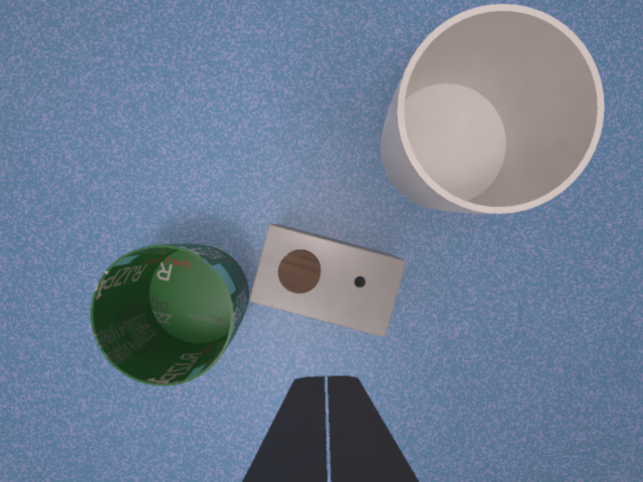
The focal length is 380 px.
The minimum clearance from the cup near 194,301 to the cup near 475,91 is 93 mm.
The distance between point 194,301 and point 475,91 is 200 mm.
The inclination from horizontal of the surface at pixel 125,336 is 88 deg.
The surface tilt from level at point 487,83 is 85 deg.
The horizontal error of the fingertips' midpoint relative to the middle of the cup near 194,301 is 73 mm.
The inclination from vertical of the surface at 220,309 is 90 deg.
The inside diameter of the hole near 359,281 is 6 mm.
